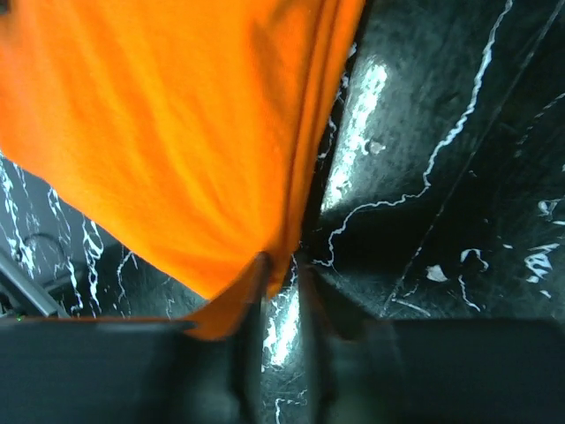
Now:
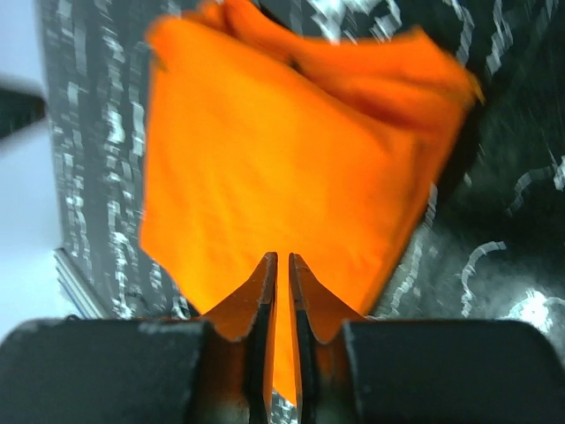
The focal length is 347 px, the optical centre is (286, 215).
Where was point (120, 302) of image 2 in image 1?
[17, 241]
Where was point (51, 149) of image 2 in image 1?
out of view
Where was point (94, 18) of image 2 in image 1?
out of view
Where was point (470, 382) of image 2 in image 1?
on the gripper
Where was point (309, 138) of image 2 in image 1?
out of view
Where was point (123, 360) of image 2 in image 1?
on the gripper
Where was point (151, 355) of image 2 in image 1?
on the gripper
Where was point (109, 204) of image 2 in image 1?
out of view
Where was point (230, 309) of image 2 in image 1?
on the gripper
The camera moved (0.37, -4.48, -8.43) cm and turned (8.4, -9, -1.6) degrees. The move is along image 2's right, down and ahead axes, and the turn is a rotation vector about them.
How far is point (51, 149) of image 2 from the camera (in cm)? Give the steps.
In image 1: out of view, so can't triangulate
Depth ~ 55.7 cm
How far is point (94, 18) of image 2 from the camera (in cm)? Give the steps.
In image 1: out of view, so can't triangulate
Depth ~ 35.6 cm
